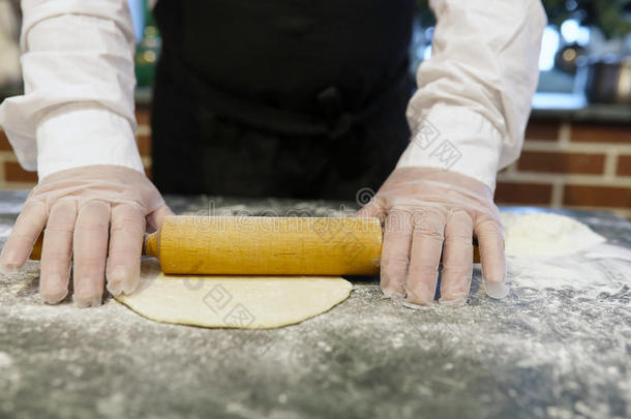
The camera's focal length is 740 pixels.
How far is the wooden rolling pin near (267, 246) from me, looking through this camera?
The camera sees the wooden rolling pin near (267, 246) at a depth of 58.0 cm.

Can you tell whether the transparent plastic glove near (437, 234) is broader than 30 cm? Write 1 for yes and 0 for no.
0

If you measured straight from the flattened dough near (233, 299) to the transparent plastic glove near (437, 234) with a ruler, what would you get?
Measured point to point, the flattened dough near (233, 299) and the transparent plastic glove near (437, 234) are 16.7 cm apart.

